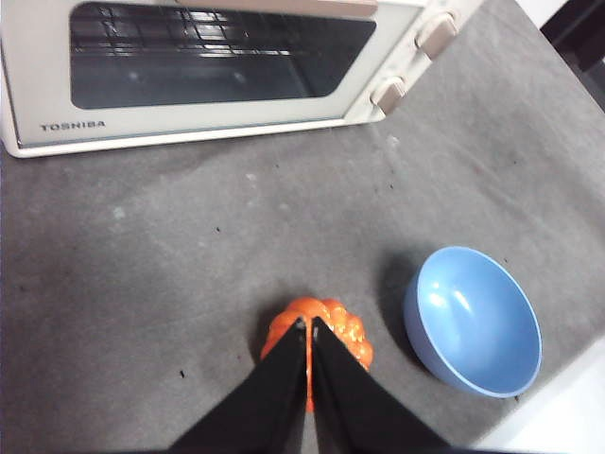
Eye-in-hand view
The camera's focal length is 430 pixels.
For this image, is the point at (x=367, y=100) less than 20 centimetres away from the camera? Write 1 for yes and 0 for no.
0

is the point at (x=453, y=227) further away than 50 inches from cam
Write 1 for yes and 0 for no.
0

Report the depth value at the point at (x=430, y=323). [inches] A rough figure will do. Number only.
17

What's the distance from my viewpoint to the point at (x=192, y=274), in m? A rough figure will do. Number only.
0.35

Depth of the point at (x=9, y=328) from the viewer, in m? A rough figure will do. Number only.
0.28

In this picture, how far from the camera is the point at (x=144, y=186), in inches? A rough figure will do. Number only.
14

